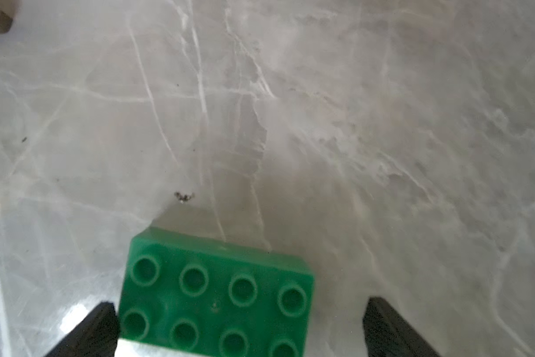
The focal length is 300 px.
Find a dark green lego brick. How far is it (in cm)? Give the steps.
Position in the image: (213, 298)
Edges: (124, 280), (308, 318)
Size in the image = sqrt((308 - 124)**2 + (318 - 280)**2) = 188 px
True size ~ 6.1 cm
Distance from the camera = focal length * true size / size in the image = 300 * 6.1 / 188 = 9.7 cm
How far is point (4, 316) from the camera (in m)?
0.118
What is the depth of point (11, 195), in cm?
12.1
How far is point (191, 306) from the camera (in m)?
0.097
